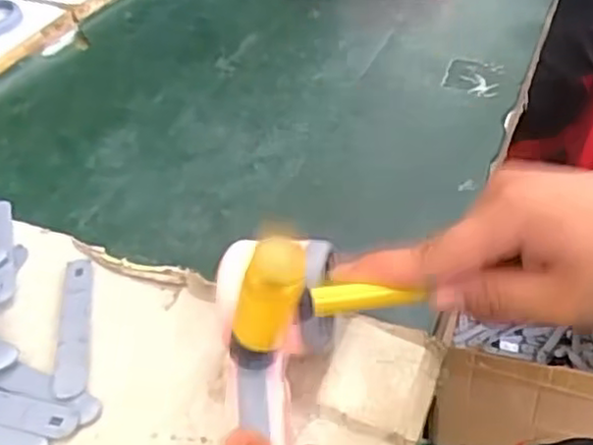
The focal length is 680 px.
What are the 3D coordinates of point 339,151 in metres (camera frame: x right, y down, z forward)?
(0.032, -0.052, 0.495)

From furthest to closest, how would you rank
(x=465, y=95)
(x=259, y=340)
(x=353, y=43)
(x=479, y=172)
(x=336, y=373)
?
(x=353, y=43), (x=465, y=95), (x=479, y=172), (x=336, y=373), (x=259, y=340)

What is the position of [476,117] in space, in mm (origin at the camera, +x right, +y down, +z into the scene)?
(141, -82, 510)

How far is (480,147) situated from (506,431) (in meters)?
0.679

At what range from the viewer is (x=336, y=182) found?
1.553 ft

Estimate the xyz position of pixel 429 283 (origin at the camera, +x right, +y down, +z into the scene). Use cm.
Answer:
(6.1, 2.8, 30.7)

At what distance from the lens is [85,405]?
364mm

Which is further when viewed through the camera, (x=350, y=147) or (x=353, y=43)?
(x=353, y=43)

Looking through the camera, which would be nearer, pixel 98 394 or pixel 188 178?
pixel 98 394

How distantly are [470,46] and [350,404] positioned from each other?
0.357 metres

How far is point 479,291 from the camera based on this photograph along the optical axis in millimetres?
306

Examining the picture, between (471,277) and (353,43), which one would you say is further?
(353,43)

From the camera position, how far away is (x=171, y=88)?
1.855 feet

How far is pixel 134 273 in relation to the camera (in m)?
0.425

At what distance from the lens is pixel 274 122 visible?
0.529 m

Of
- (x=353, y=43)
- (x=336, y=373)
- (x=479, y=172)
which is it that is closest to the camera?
(x=336, y=373)

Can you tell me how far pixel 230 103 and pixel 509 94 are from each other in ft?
0.737

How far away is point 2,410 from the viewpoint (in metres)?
0.368

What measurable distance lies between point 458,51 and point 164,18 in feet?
0.943

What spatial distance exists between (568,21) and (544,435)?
0.607 metres

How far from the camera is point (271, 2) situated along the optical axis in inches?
26.11

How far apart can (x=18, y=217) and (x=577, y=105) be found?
100.7 centimetres

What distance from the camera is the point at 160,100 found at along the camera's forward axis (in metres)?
0.556
